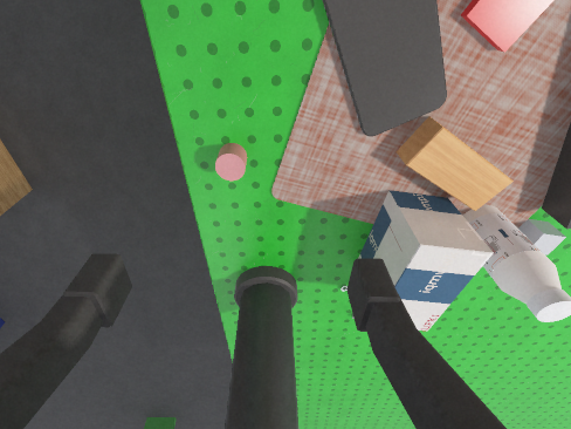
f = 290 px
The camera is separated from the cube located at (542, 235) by 34cm.
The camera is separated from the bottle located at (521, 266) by 28cm.
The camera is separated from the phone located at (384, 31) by 24cm.
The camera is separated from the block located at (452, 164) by 28cm.
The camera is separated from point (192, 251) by 149cm.
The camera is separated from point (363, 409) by 70cm.
